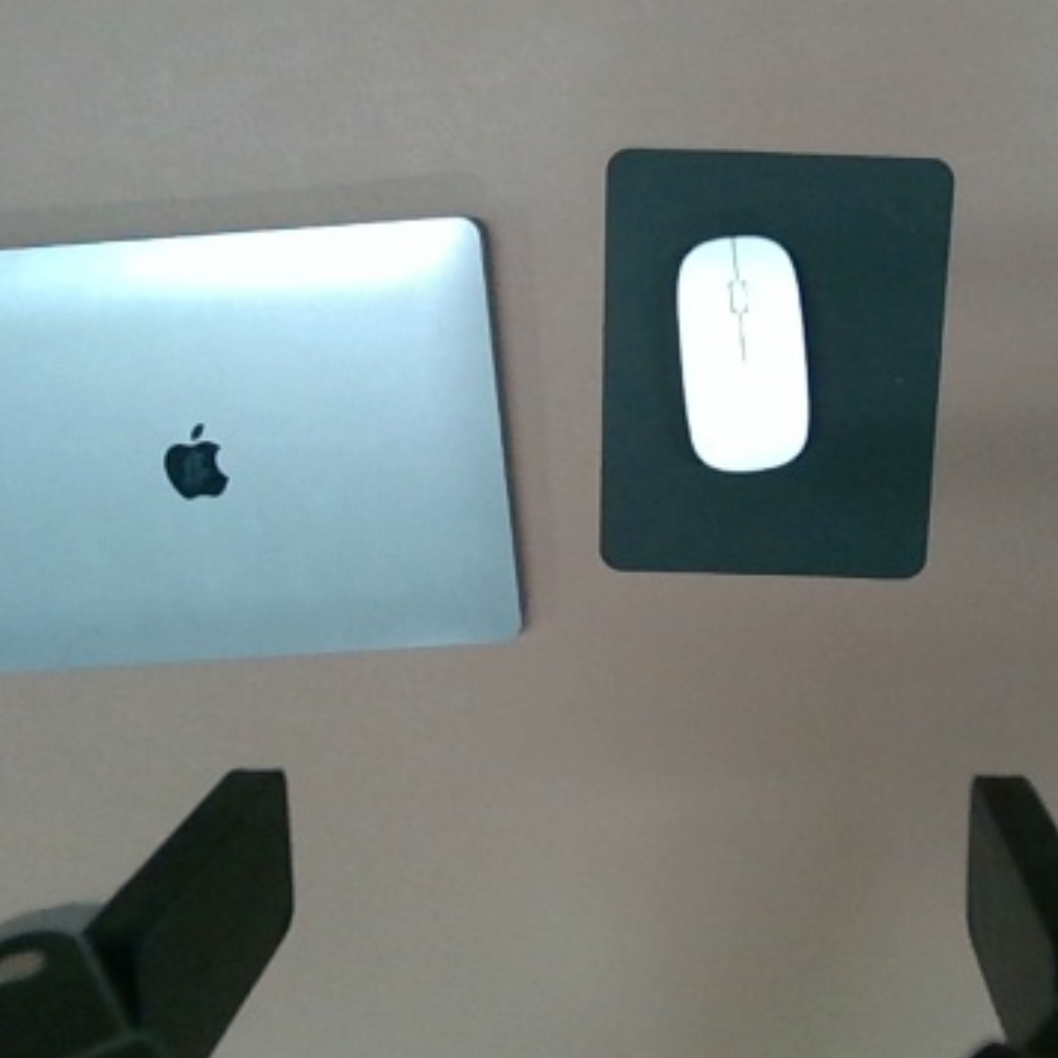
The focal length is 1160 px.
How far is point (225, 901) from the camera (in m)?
0.130
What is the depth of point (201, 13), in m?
0.530
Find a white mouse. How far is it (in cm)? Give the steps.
Position in the image: (740, 308)
Opposite edges: (732, 236), (753, 473)
Size in pixels = √((753 - 732)² + (473 - 236)²) = 238 px
True size ≈ 11.1 cm
Depth = focal length × true size / size in pixels = 1160 × 11.1 / 238 = 54.1 cm
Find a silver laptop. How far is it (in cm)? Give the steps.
Position in the image: (198, 445)
Opposite edges: (168, 241), (198, 657)
Size in pixels = √((198 - 168)² + (657 - 241)²) = 417 px
True size ≈ 21.0 cm
Depth = focal length × true size / size in pixels = 1160 × 21.0 / 417 = 58.4 cm
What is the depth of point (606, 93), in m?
0.540
